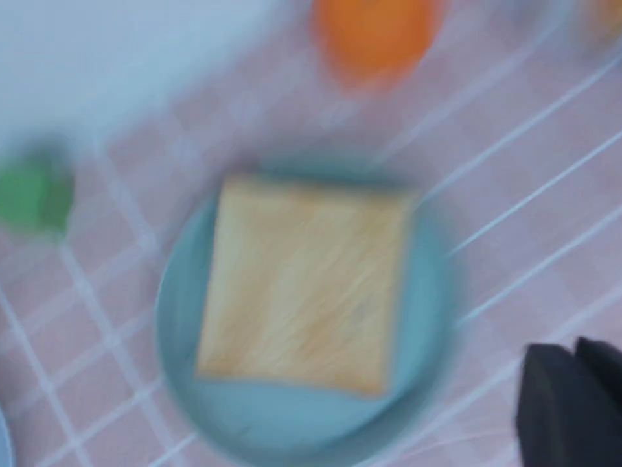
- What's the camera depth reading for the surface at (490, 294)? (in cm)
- 39.1 cm
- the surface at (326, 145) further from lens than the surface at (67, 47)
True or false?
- true
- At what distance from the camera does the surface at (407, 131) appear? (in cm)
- 42.6 cm
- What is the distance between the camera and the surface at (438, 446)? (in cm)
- 36.6 cm
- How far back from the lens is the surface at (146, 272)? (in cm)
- 41.0 cm
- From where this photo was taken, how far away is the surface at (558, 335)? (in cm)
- 38.0 cm
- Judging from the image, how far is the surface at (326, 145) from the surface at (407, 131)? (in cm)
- 6.1 cm
